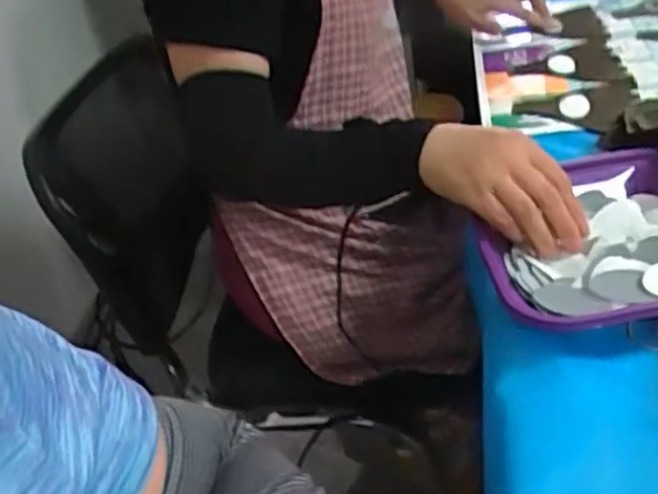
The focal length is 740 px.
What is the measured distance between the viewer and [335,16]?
748mm

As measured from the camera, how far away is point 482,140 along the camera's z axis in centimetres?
54.0

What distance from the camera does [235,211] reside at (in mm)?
891

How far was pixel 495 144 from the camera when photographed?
1.732 feet

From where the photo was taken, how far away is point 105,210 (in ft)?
2.771

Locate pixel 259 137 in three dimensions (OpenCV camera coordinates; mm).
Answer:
(-64, -101, 680)

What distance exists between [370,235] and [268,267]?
0.426ft

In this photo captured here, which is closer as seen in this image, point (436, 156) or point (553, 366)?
point (553, 366)

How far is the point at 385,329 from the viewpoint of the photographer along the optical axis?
2.929ft

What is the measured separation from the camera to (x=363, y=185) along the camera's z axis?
0.623 metres

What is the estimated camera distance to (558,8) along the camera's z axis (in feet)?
3.359

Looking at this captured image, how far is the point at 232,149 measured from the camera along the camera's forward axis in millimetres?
687

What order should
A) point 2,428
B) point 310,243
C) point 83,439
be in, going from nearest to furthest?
point 2,428 → point 83,439 → point 310,243

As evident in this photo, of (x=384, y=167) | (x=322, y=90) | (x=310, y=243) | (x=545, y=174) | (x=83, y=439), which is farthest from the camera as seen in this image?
(x=310, y=243)

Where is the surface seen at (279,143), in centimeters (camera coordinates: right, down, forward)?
(-4.5, -9.4, 67.2)

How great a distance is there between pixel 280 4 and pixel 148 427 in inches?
20.63

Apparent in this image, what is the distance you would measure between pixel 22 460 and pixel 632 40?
0.903 meters

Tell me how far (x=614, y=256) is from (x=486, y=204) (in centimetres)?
9.6

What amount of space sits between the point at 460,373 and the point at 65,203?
1.657ft

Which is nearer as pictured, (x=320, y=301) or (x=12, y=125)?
(x=320, y=301)

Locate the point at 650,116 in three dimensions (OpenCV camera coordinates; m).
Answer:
(0.273, -0.111, 0.607)

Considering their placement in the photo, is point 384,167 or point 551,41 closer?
point 384,167

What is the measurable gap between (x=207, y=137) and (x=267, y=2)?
17.7 cm
